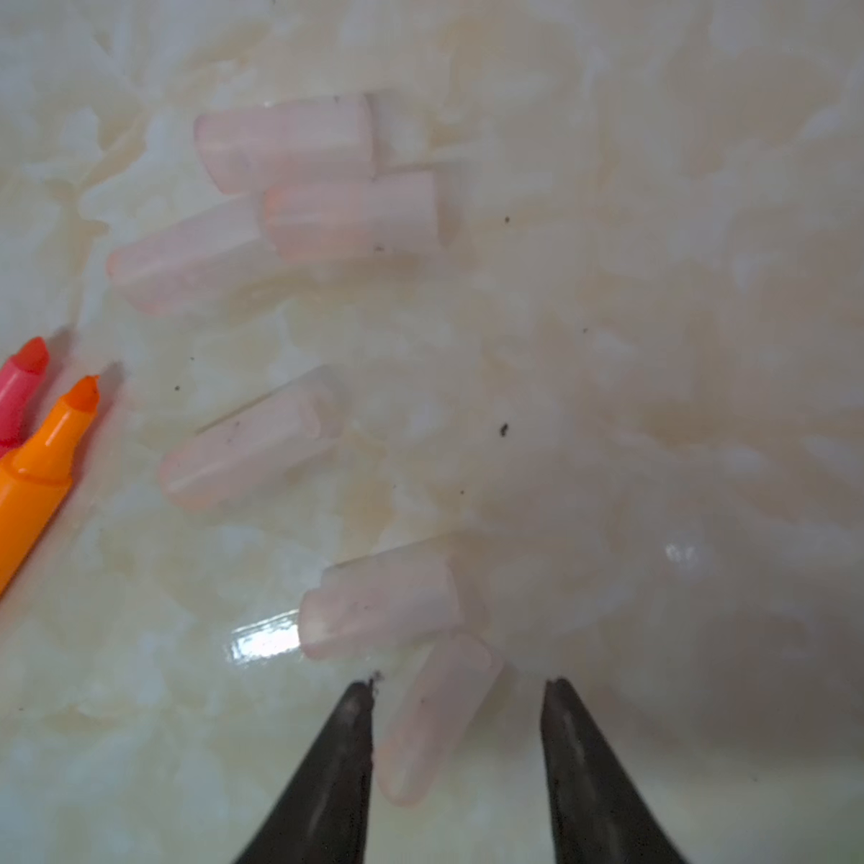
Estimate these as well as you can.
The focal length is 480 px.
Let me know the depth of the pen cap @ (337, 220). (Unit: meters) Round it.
Looks like 0.10 m.

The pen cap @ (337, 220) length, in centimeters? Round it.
Approximately 4 cm.

